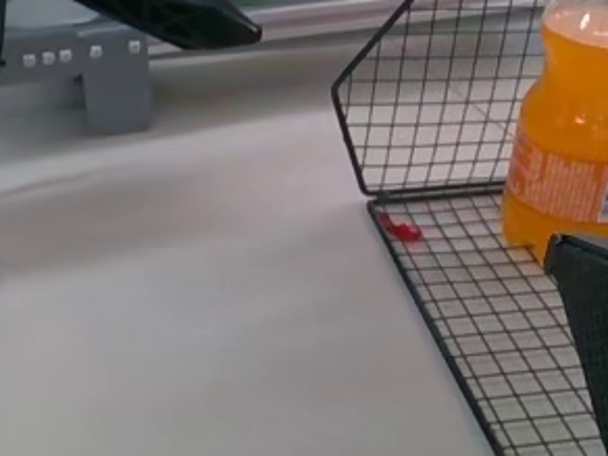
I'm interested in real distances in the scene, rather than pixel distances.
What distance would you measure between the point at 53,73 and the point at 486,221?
10.38 inches

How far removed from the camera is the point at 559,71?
38.2 cm

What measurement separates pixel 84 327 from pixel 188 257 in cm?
7.2

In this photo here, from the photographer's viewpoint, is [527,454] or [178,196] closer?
[527,454]

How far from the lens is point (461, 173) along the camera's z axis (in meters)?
0.493

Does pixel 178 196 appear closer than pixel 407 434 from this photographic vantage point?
No

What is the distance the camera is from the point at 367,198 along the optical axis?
469 millimetres

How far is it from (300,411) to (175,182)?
186 millimetres

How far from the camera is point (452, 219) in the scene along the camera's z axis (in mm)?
456

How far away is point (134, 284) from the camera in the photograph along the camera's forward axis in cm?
39.2

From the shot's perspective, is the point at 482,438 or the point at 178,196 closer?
the point at 482,438

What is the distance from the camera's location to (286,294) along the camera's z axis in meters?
0.393

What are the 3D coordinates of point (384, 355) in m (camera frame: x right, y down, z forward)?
(0.034, 0.055, 0.364)

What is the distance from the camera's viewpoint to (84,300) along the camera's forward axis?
378mm

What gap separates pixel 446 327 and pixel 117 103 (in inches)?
9.87

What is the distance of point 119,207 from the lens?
447 millimetres

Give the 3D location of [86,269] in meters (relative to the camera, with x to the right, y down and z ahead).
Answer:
(-0.109, 0.021, 0.399)

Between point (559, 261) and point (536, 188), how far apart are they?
310 mm

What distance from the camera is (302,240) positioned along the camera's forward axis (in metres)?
0.430

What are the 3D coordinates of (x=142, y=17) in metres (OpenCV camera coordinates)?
(-0.062, -0.080, 0.306)

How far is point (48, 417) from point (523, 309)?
0.220 meters
